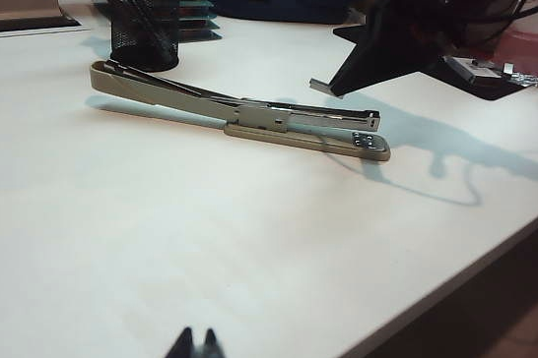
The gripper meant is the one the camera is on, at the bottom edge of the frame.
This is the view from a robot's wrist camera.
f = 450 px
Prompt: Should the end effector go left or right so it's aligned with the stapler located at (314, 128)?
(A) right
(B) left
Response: (A)

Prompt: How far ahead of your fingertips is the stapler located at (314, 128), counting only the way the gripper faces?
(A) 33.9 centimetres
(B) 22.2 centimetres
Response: (A)

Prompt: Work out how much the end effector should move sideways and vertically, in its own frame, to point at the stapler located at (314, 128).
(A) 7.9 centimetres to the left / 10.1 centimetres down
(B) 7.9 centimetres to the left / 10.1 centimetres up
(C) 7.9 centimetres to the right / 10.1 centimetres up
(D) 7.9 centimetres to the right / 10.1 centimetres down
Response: (D)

